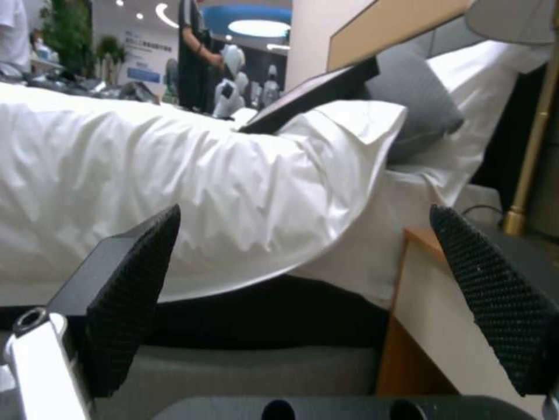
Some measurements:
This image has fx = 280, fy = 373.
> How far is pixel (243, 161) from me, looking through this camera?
roughly 53.3 cm
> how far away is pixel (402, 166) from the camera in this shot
roughly 61.9 cm
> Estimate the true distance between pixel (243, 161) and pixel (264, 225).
roughly 10.1 cm
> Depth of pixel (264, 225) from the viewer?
roughly 50.6 cm
